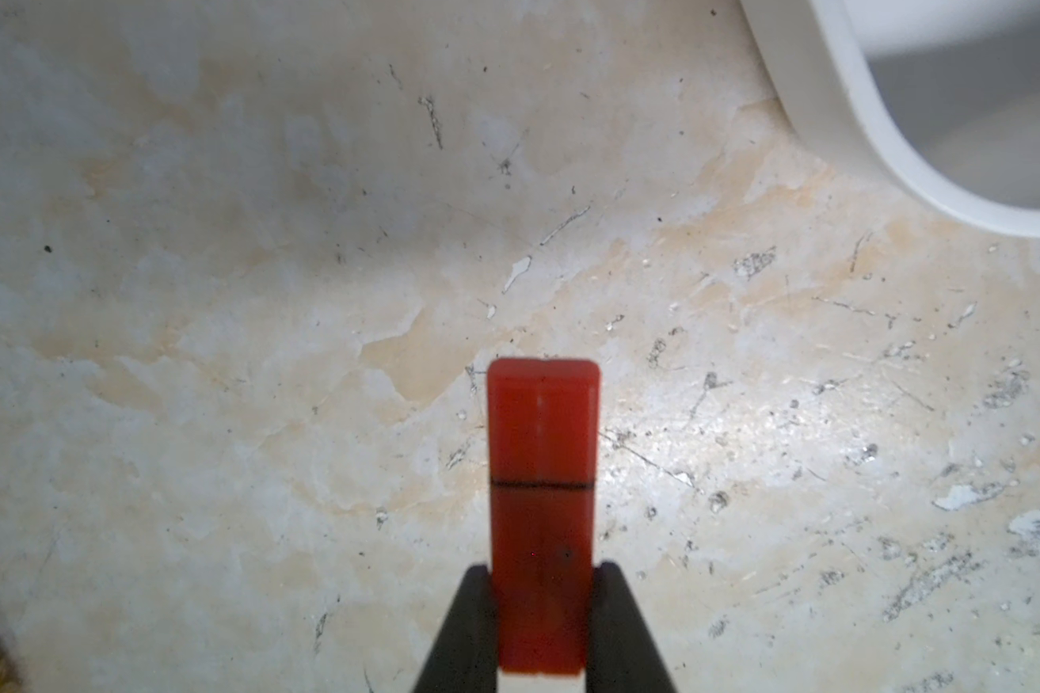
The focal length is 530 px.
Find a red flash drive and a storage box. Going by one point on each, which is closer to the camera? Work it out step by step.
Red flash drive: at (540, 434), depth ≈ 7.8 cm
Storage box: at (802, 15), depth ≈ 11.3 cm
Depths: 7.8 < 11.3
Closer to the camera: red flash drive
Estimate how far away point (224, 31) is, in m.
0.174
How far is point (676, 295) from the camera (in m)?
0.184
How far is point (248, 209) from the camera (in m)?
0.183
